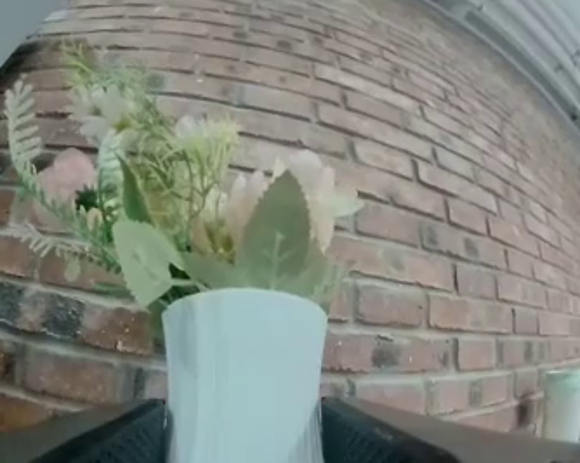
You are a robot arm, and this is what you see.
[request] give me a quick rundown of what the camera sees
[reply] A white container holding a mix of pale flowers and green leaves stands in the foreground, with dark gripper-like parts on both sides of its base. Behind it is a brick wall that looks curved through the wide lens. Part of another pale object shows at the lower right edge.
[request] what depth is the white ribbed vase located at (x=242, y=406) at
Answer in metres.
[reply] 0.066m
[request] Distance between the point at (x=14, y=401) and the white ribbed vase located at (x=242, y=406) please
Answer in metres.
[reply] 0.294m
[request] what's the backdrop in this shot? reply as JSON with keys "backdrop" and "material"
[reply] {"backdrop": "wall", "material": "brick"}
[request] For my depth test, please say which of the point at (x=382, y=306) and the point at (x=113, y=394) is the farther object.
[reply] The point at (x=382, y=306)
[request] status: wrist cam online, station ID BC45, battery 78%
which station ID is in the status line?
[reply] The station ID is BC45.
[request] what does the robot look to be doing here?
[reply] Possibly gripping or approaching a vase
